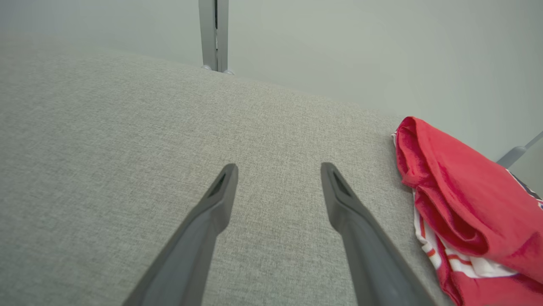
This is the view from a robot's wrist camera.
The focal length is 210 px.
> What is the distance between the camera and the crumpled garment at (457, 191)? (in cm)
17.4 cm
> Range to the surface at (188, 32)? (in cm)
58.2 cm
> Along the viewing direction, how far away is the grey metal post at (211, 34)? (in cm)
57.5 cm
